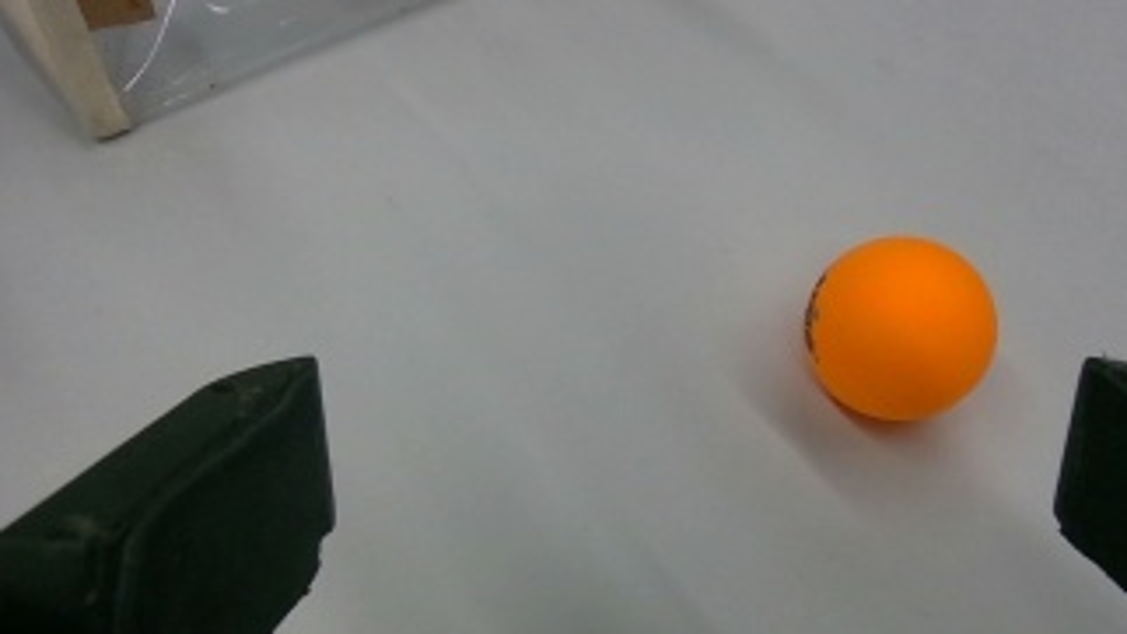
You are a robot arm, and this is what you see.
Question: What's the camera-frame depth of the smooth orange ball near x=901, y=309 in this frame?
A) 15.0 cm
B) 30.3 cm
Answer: A) 15.0 cm

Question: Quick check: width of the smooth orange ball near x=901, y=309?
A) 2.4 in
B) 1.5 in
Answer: B) 1.5 in

